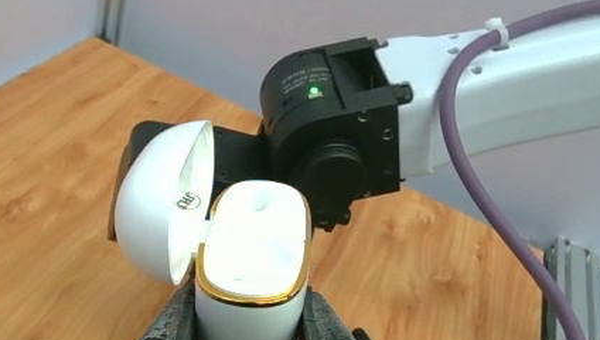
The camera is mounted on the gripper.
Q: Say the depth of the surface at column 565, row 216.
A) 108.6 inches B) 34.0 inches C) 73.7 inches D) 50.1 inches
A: B
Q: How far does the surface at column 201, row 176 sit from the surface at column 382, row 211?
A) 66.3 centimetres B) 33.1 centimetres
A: A
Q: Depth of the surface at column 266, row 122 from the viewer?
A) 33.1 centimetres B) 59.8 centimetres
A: A
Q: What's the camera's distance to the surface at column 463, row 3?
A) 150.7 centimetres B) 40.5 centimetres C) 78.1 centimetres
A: C
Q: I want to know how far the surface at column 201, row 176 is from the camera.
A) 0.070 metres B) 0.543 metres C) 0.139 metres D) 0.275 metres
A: C
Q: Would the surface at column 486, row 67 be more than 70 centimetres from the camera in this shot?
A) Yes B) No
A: B
